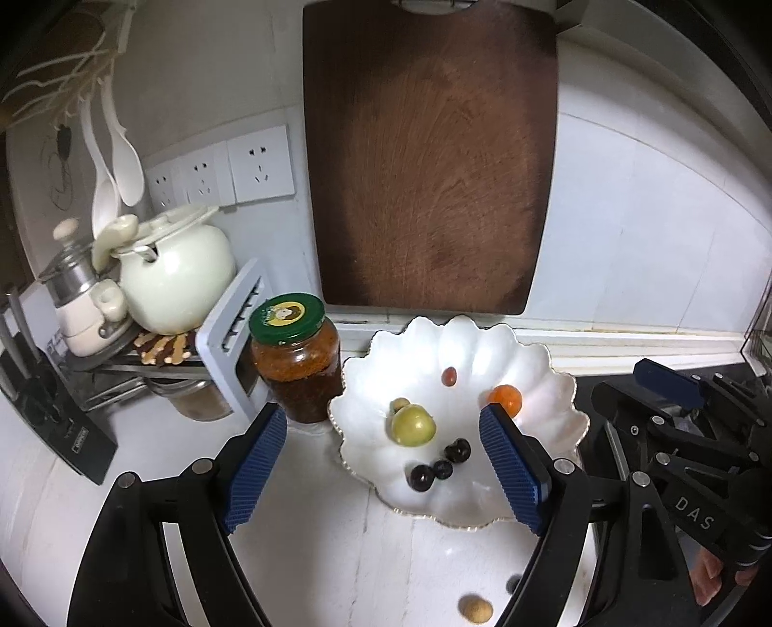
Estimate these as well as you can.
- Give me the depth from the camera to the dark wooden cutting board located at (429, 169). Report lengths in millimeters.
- 270 mm.
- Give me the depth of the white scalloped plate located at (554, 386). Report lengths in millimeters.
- 319 mm.
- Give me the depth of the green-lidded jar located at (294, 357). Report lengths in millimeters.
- 283 mm.
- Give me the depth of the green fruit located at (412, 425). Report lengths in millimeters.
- 295 mm.
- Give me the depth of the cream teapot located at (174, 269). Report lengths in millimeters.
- 247 mm.
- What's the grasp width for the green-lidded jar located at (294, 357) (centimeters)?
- 9.2 cm.
